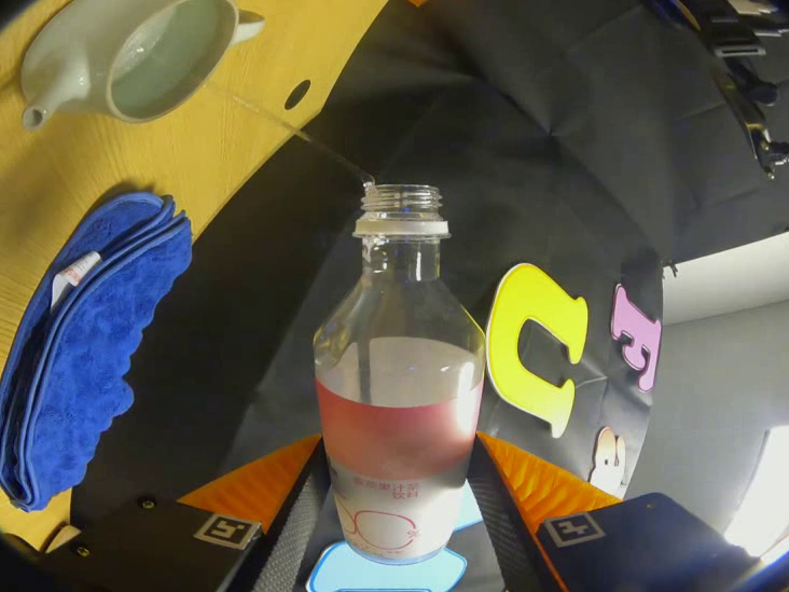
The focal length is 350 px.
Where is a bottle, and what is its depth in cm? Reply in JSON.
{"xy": [399, 340], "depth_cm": 9.9}
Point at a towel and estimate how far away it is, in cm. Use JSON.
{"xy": [107, 316], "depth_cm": 19.3}
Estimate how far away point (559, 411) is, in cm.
62.8
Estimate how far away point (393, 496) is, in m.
0.105
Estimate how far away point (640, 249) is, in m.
1.012
